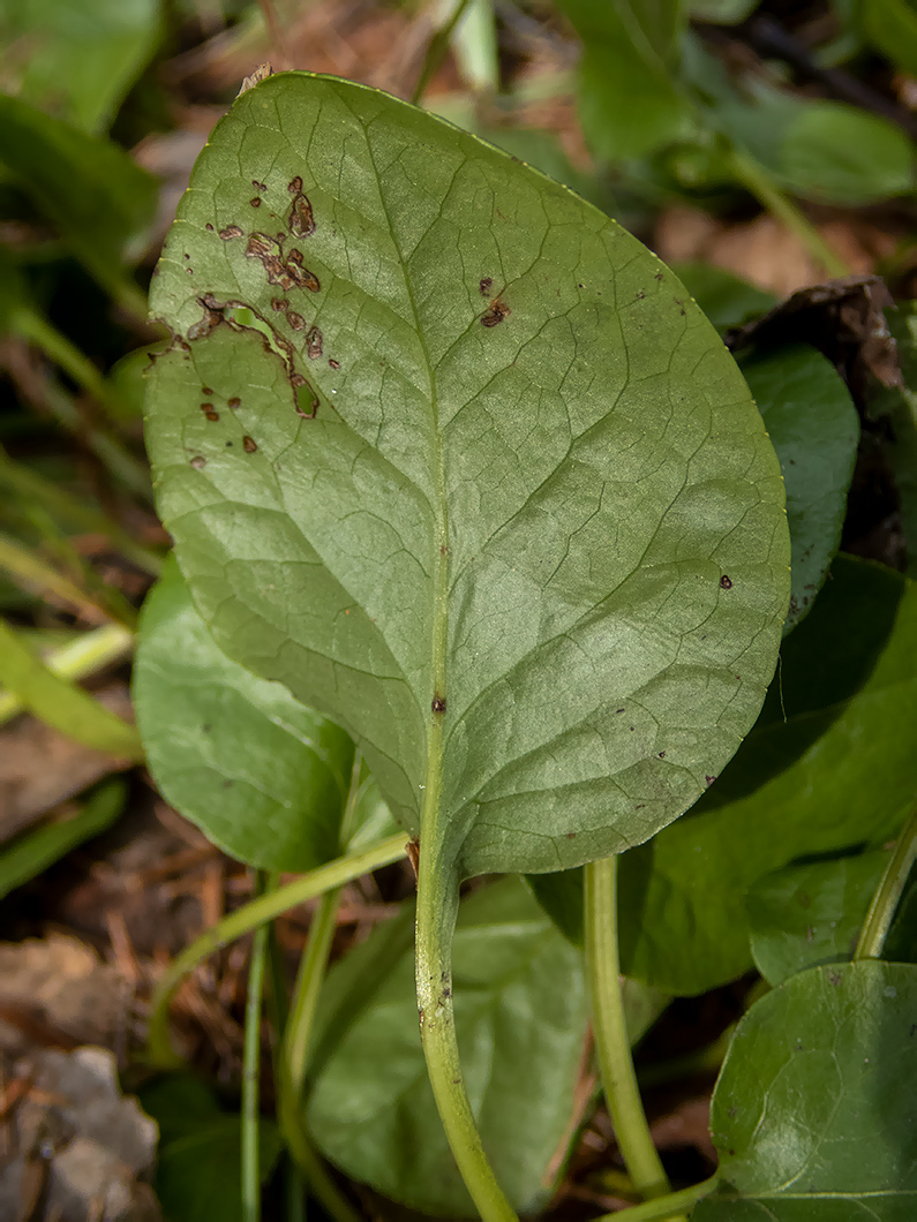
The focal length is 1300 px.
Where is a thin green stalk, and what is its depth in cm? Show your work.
Position in the image: (249, 923)
Edges: (147, 1036), (401, 834)
Size in pixels = √((401 - 147)² + (1036 - 834)²) = 325 px
True size ≈ 3.1 cm
Distance from the camera = focal length × true size / size in pixels = 1300 × 3.1 / 325 = 12.4 cm
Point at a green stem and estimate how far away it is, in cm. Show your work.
Position in the image: (615, 1033)
Edges: (591, 864), (645, 1197)
Size in pixels = √((645 - 591)² + (1197 - 864)²) = 337 px
True size ≈ 2.8 cm
Distance from the camera = focal length × true size / size in pixels = 1300 × 2.8 / 337 = 10.8 cm
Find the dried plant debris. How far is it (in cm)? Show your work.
Position in the image: (833, 329)
Edges: (728, 331), (893, 338)
Size in pixels = √((893 - 728)² + (338 - 331)²) = 165 px
True size ≈ 1.4 cm
Distance from the camera = focal length × true size / size in pixels = 1300 × 1.4 / 165 = 11.0 cm
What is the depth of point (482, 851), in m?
0.101
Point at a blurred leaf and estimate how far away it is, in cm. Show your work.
Position in the image: (494, 1057)
Edges: (365, 1182), (550, 925)
Size in pixels = √((550 - 365)² + (1182 - 925)²) = 317 px
True size ≈ 3.1 cm
Distance from the camera = focal length × true size / size in pixels = 1300 × 3.1 / 317 = 12.7 cm
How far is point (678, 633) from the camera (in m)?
0.095
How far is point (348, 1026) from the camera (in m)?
0.134
